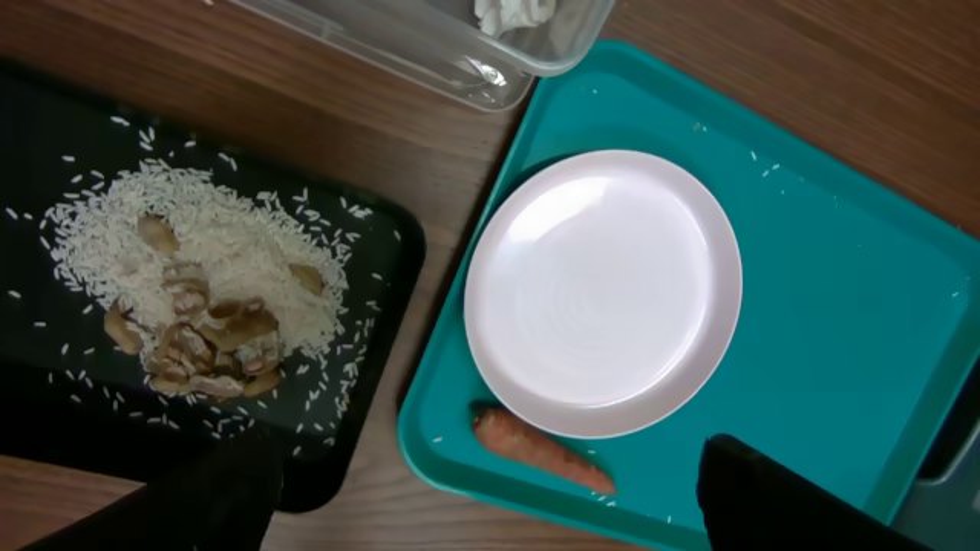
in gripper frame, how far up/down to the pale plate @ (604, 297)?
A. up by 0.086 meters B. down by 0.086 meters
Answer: B.
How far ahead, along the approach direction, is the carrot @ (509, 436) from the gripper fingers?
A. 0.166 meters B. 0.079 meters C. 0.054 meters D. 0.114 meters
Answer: A.
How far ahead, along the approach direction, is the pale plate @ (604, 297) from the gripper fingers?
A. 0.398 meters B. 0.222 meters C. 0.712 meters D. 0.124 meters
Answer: B.
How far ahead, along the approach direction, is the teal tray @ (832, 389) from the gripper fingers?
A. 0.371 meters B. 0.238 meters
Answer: B.
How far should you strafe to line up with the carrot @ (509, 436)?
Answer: right by 0.012 meters
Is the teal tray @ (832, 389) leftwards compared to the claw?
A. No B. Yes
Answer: A.
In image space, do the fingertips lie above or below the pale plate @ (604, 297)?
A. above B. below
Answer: B.
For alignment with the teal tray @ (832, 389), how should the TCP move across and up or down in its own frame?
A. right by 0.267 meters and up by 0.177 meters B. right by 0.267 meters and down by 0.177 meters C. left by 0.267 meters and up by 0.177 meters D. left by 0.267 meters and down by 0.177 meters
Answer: B.
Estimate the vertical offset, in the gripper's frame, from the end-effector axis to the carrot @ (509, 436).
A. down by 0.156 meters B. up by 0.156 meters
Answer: A.
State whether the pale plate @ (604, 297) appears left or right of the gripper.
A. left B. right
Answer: B.
